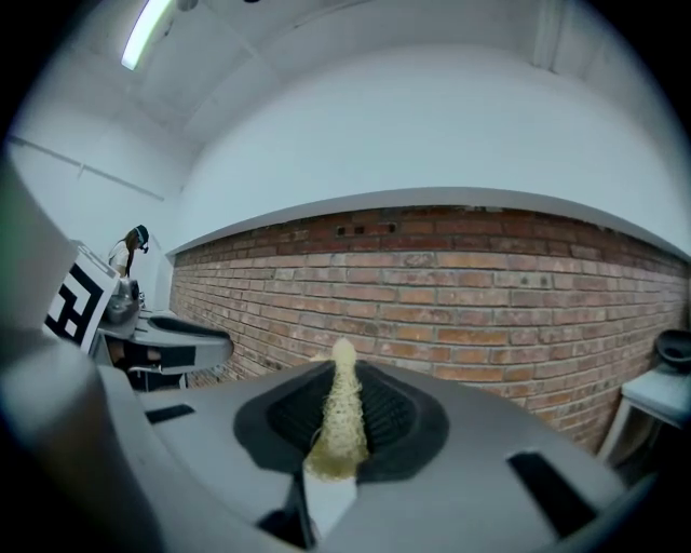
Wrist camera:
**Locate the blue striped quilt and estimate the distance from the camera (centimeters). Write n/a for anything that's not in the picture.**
n/a

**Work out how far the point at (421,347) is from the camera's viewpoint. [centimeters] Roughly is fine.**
46

